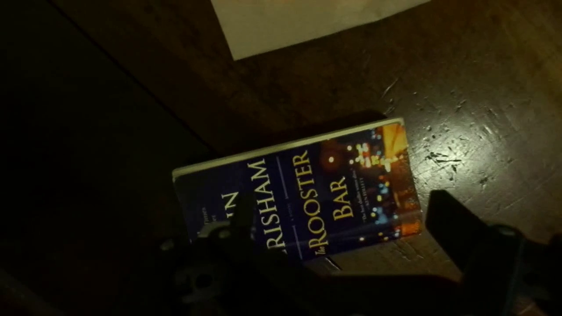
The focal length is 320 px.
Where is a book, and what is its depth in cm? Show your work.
Position in the image: (302, 188)
Opposite edges: (187, 227), (411, 174)
Size in pixels = √((411 - 187)² + (227 - 174)²) = 230 px
True size ≈ 18.8 cm
Distance from the camera = focal length · true size / size in pixels = 320 · 18.8 / 230 = 26.2 cm
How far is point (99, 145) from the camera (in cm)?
27.8
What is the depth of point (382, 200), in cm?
26.2
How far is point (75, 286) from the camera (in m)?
0.298
